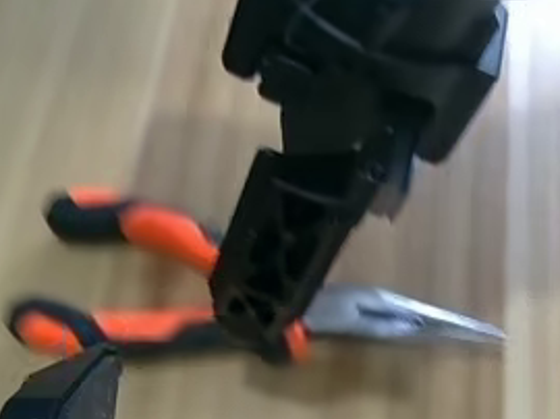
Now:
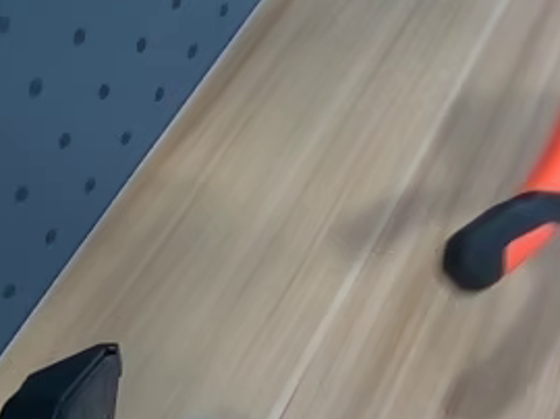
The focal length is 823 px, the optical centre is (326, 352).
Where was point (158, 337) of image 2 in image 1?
out of view
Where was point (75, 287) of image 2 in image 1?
out of view
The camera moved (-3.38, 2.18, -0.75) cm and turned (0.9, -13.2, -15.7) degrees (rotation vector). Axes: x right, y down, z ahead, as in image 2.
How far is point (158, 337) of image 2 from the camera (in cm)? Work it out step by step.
In image 1: out of view, so can't triangulate
Depth by eye: about 28.3 cm
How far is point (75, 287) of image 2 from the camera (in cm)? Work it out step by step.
In image 1: out of view, so can't triangulate
Depth by eye: about 28.6 cm
